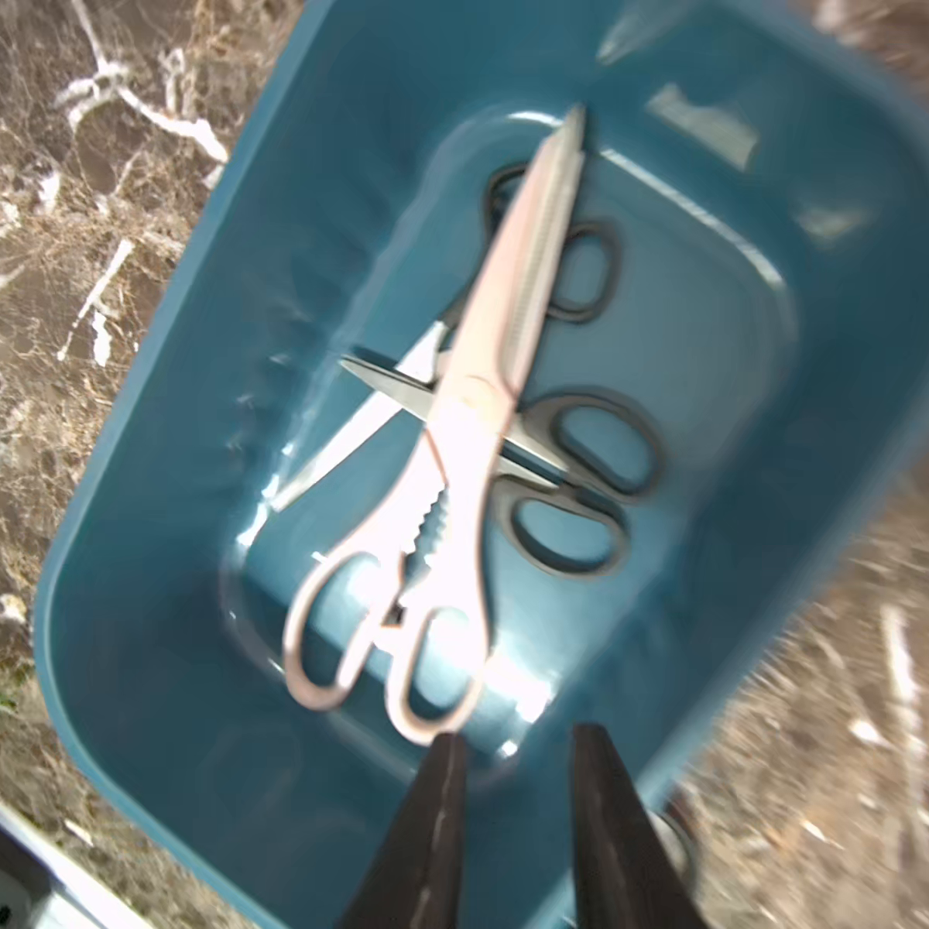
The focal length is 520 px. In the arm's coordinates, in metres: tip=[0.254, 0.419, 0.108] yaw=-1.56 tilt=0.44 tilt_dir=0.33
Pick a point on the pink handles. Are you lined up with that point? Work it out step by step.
Pink handles: pixel (358, 651)
Going straight down, the gripper lands at: (548, 608)
Error right in the image ≈ -0.067 m
Error up in the image ≈ -0.016 m
Image right, in the arm's axes = (cos(yaw), sin(yaw)) = (cos(-1.56), sin(-1.56)) = (0.011, -1.000)
Image up, in the arm's axes = (-sin(yaw), cos(yaw)) = (1.000, 0.011)
Move = error right × image right + error up × image up = -0.067 × (0.011, -1.000) + (-0.016) × (1.000, 0.011) = (-0.017, 0.067) m
Target = tip + move = (0.254, 0.419) + (-0.017, 0.067) = (0.237, 0.486) m
Distance to move = √((-0.017)² + 0.067²) = 0.069 m
Lined up (within 0.02 m)? 0.069 ≥ 0.02, so no
